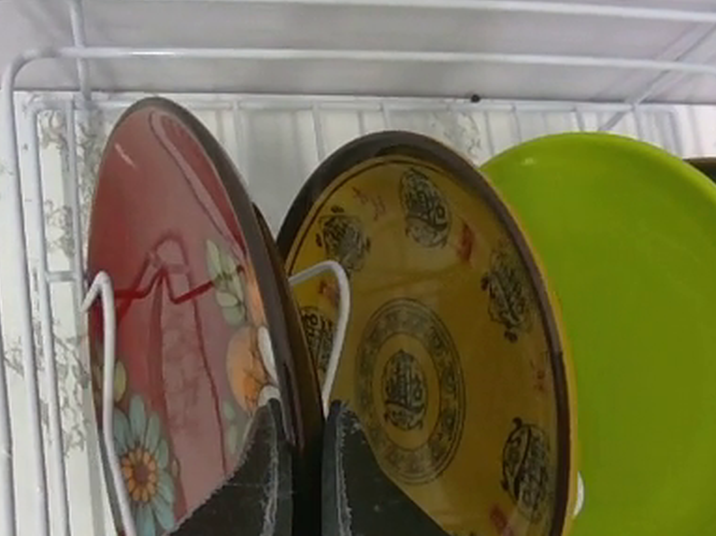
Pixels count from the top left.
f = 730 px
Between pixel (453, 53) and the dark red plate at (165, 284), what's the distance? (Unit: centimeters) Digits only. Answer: 16.1
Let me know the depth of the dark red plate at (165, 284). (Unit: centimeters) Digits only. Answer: 18.6
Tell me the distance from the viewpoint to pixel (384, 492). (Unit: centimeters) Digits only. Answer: 9.7
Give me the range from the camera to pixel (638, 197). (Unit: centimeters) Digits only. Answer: 20.7
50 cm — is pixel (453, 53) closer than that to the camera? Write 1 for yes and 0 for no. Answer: 1
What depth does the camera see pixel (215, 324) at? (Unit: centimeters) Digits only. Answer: 16.5
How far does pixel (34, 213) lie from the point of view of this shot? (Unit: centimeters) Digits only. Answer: 26.5
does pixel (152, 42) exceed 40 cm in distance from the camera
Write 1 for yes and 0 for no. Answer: 0
